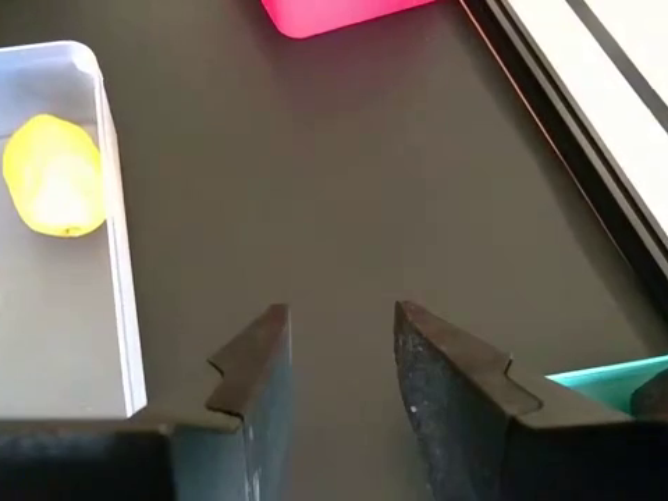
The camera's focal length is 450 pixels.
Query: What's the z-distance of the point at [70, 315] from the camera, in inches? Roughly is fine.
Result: 10
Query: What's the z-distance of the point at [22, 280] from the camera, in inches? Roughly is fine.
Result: 10
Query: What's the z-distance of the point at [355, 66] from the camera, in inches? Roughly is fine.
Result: 14
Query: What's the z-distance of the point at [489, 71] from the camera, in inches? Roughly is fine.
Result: 15
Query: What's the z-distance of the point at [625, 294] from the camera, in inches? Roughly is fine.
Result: 13
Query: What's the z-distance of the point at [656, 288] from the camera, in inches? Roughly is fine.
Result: 13
